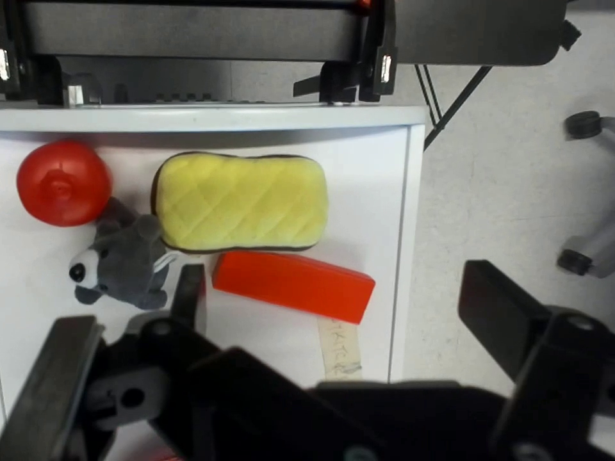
If every pixel's x is replaced by image width minus x, does the red block at (293,285) then sit to the left or right of the grey plush animal?
[A] right [B] left
[B] left
A list of the two items meant to run from right to left was accidentally written left to right. Which item heads that mistaken list, the red block at (293,285) or the grey plush animal?
[A] the red block [B] the grey plush animal
[B] the grey plush animal
Should the camera pan left to bring the red pepper at (65,182) to the centre of the shot?
[A] yes [B] no
[A] yes
To slip past the white cabinet at (8,299) without contact, should the gripper travel along the right or left part of the frame?
[A] right [B] left
[A] right
Between saying the red pepper at (65,182) is on the photo's right and saying it is on the photo's left, which is the mistake, the first or the second?
[A] the second [B] the first
[B] the first
To reach the white cabinet at (8,299) from the image centre, should the gripper move away from or towards the image's left edge?
[A] away from [B] towards
[B] towards
